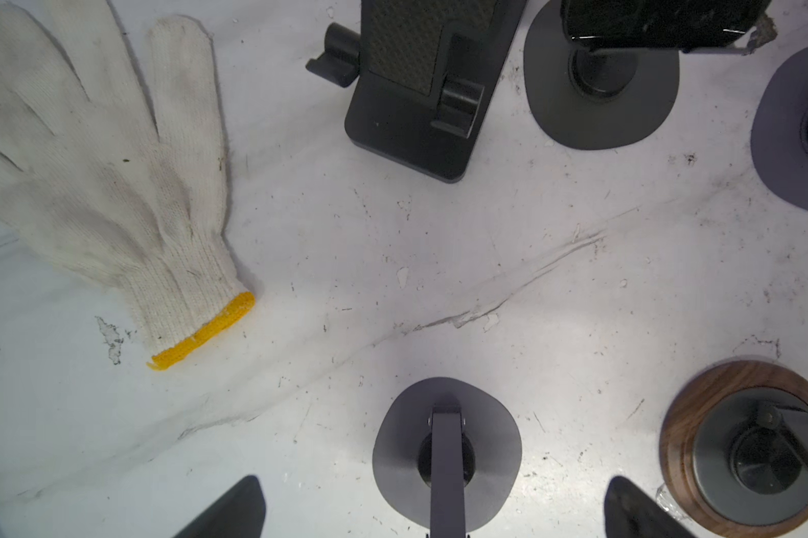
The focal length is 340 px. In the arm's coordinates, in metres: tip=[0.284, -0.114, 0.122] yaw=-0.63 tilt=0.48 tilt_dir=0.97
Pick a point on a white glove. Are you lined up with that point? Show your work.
White glove: at (106, 184)
Where the gripper would land: (442, 397)
Gap right in the image ≈ -0.185 m
Gap up in the image ≈ 0.114 m
Image right, in the arm's axes = (cos(yaw), sin(yaw)) = (cos(-0.63), sin(-0.63)) = (0.808, -0.589)
Image up, in the arm's axes = (-sin(yaw), cos(yaw)) = (0.589, 0.808)
Move = gap right · image right + gap up · image up = -0.185 · (0.808, -0.589) + 0.114 · (0.589, 0.808) = (-0.082, 0.201) m
Goal = tip + move = (0.284, -0.114) + (-0.082, 0.201) = (0.202, 0.087) m
Distance to move = √((-0.082)² + 0.201²) = 0.217 m
Lined up (within 0.02 m)? 0.217 ≥ 0.02, so no
